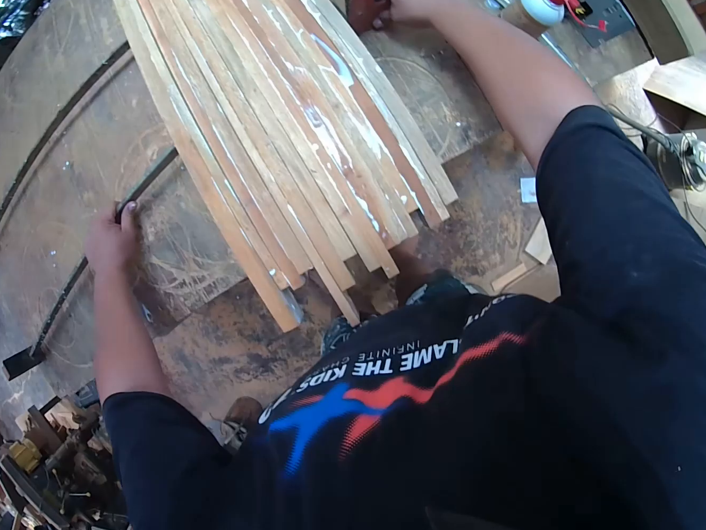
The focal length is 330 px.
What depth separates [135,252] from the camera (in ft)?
1.629

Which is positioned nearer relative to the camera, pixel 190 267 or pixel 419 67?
pixel 419 67

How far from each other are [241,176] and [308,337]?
1112mm

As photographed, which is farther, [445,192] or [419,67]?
[419,67]

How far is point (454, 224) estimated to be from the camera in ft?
4.388

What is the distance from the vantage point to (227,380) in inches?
58.91

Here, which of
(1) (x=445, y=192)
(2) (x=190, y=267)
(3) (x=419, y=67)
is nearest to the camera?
(1) (x=445, y=192)

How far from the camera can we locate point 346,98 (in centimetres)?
37.3

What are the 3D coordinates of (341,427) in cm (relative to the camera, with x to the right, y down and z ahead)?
(-0.9, 12.6, 23.3)

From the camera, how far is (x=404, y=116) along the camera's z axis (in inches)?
14.84

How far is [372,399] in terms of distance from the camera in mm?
265

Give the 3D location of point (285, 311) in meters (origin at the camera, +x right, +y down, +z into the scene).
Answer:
(-0.088, 0.062, 0.421)

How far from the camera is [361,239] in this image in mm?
409

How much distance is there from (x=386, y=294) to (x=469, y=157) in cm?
68.3

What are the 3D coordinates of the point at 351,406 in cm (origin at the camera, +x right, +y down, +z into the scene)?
(-0.1, 11.8, 25.8)

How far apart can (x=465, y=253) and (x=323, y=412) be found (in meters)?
1.248

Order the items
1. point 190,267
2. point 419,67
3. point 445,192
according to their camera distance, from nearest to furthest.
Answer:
point 445,192 → point 419,67 → point 190,267

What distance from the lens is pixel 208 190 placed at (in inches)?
15.43

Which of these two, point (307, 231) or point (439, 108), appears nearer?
point (307, 231)

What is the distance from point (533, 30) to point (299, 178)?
0.415 metres

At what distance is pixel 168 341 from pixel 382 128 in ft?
5.185

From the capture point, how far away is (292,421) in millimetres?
254

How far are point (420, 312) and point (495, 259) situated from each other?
3.755 ft
